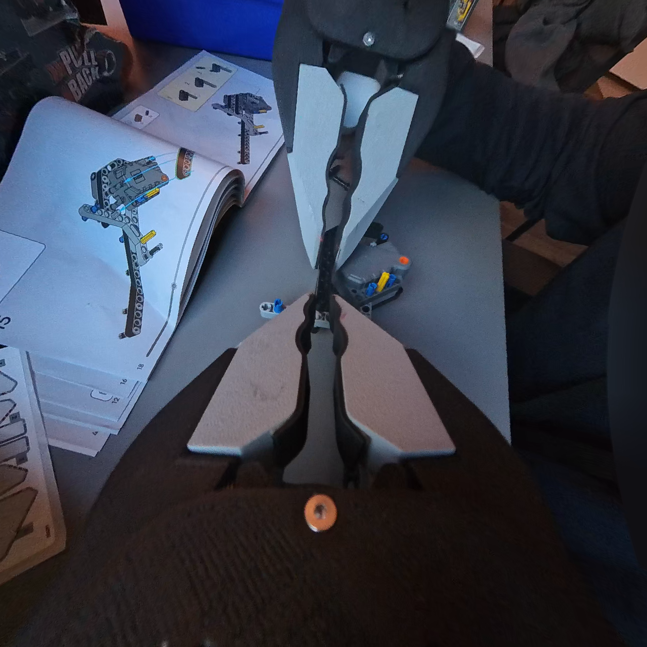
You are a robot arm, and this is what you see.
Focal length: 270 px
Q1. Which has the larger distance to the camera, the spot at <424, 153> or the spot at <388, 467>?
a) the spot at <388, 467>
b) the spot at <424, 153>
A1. b)

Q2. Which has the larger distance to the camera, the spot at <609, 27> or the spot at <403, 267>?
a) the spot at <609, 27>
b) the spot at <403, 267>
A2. a)

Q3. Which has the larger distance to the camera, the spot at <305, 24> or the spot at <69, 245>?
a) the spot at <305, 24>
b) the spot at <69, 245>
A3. b)

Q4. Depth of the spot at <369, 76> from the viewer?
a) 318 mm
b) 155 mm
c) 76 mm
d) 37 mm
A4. b)

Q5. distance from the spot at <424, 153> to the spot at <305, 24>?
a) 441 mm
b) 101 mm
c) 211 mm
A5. c)

